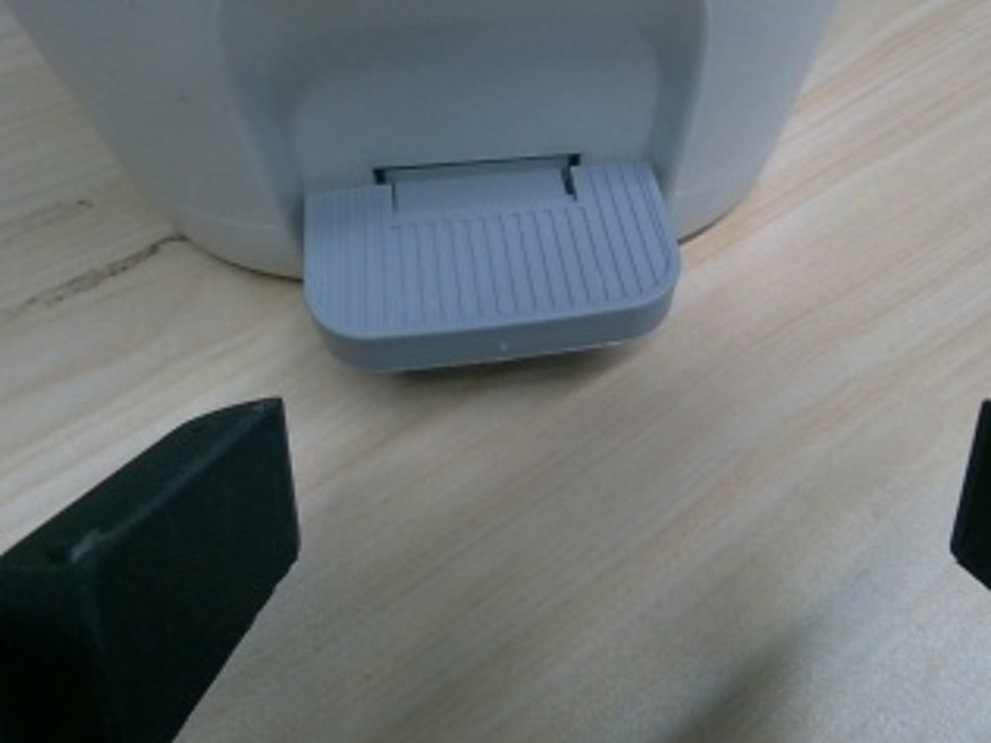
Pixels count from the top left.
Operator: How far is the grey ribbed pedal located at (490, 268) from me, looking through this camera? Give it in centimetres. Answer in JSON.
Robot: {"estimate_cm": 12.4}
